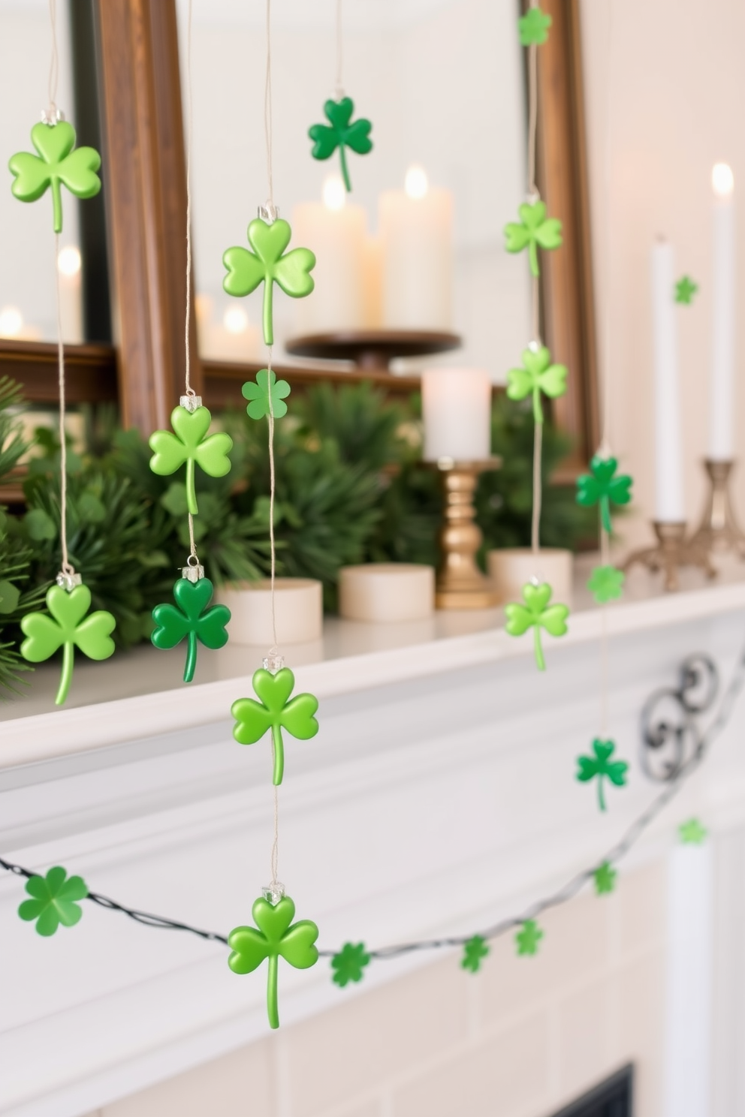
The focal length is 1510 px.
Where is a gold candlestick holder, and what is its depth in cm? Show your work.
Pixel: (461, 538)
Endpoints: (460, 462), (462, 608)
Apparent span = √((462 − 460)² + (608 − 462)²) = 146 px
True span ≈ 11.3 cm
Distance = focal length × true span ÷ apparent span = 1510 × 11.3 ÷ 146 = 116.9 cm
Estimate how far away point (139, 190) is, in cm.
104.8
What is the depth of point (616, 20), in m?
1.461
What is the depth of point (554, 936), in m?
1.336
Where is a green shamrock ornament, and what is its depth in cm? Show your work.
Pixel: (272, 945)
Endpoints: (269, 1025), (285, 896)
Apparent span = √((285 − 269)² + (1025 − 896)²) = 130 px
True span ≈ 7.0 cm
Distance = focal length × true span ÷ apparent span = 1510 × 7.0 ÷ 130 = 81.3 cm
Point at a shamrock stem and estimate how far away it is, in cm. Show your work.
Pixel: (272, 992)
Endpoints: (272, 954), (272, 1027)
Apparent span = 1027 − 954 = 73 px
True span ≈ 3.9 cm
Distance = focal length × true span ÷ apparent span = 1510 × 3.9 ÷ 73 = 80.7 cm
